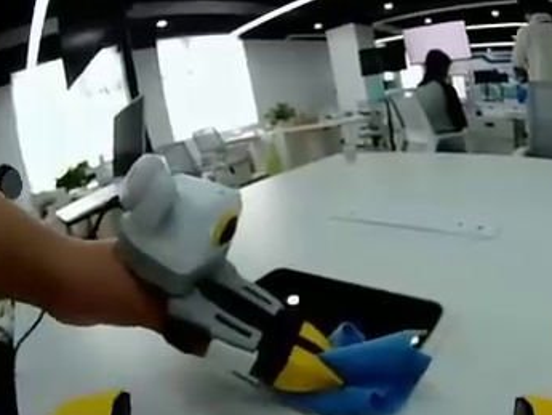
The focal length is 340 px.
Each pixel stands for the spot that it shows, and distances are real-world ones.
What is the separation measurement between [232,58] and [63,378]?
19.365 ft

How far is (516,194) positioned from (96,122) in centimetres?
468.8

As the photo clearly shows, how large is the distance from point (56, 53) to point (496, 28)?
731.0 centimetres

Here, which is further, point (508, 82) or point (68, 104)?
point (508, 82)

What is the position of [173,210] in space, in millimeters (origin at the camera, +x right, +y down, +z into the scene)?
(-63, 1, 203)

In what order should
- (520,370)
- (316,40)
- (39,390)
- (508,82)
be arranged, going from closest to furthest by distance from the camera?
(520,370) < (39,390) < (508,82) < (316,40)

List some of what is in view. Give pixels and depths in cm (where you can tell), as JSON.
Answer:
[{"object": "mirror", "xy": [341, 303]}, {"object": "blue cloth", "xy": [375, 372], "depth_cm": 19.9}]

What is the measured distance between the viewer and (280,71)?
5.979 meters

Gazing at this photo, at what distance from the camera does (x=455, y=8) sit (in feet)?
15.051

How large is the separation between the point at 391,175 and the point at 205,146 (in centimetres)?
365.4

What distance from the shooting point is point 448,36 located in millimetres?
2438

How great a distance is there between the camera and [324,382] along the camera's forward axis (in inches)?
8.06

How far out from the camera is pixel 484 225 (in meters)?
0.438

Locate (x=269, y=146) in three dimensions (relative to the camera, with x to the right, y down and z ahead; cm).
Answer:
(-9.0, -81.3, 445.7)

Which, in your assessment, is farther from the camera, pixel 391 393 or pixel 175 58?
pixel 175 58

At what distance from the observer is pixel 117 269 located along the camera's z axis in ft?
0.681

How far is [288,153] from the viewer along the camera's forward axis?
14.123 feet

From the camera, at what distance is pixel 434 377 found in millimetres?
210
